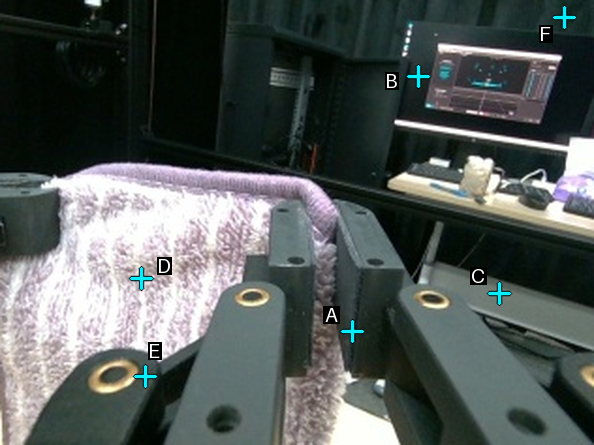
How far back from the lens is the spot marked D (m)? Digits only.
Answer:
0.138
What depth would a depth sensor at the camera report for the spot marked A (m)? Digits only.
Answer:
0.080
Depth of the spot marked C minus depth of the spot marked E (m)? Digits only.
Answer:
1.488
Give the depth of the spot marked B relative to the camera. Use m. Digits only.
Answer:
1.461
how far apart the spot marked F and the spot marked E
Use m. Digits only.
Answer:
2.038
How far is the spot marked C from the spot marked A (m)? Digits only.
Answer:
1.656
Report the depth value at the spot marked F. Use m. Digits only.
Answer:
1.596
